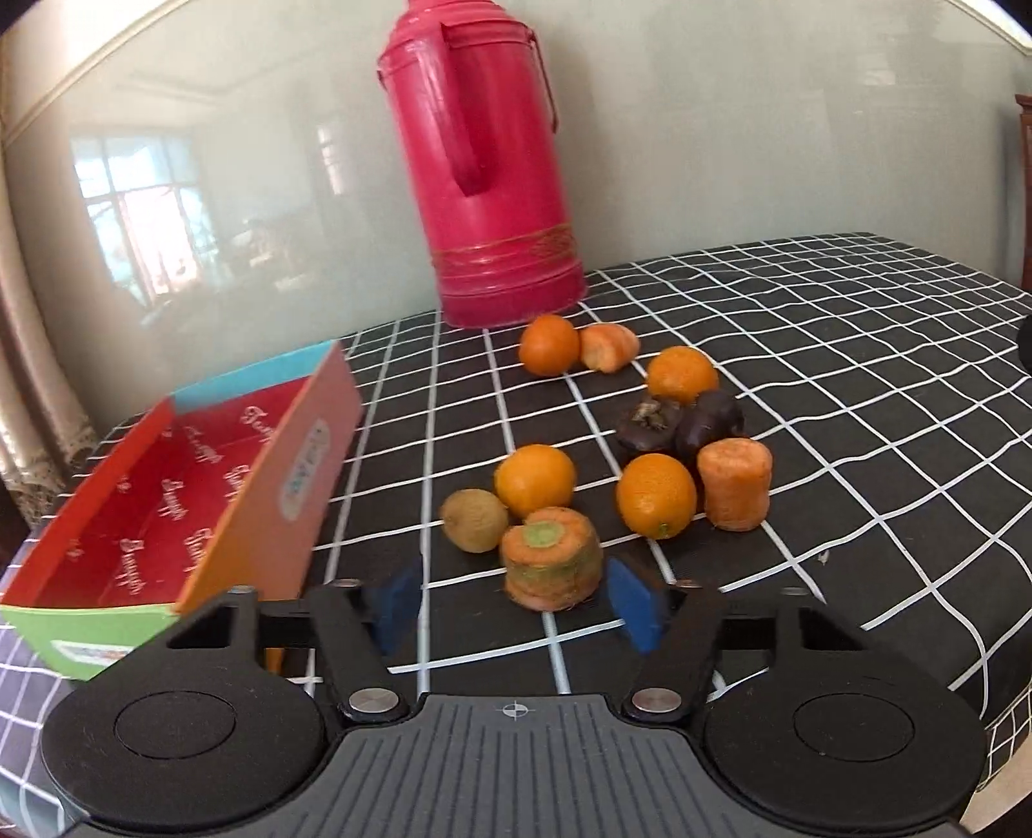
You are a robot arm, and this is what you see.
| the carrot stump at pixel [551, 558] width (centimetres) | 3 |
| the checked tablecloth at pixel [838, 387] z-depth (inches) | 9 |
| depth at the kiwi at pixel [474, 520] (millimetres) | 185 |
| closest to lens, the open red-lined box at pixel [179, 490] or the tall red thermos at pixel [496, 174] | open red-lined box |
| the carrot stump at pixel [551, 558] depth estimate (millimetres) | 153 |
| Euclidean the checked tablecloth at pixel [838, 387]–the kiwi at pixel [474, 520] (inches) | 9 |
